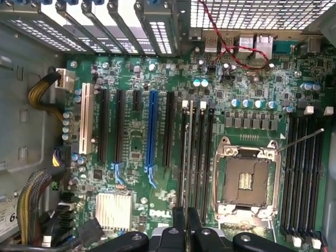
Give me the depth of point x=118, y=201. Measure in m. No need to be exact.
Around 0.27 m.

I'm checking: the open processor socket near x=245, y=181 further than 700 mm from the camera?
Nope.

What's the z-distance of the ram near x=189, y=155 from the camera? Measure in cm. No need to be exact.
Around 27 cm.

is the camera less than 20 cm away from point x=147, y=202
Nope.

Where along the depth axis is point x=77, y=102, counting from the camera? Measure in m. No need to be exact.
Around 0.28 m.

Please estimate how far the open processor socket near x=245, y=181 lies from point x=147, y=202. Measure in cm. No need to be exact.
Around 12 cm.

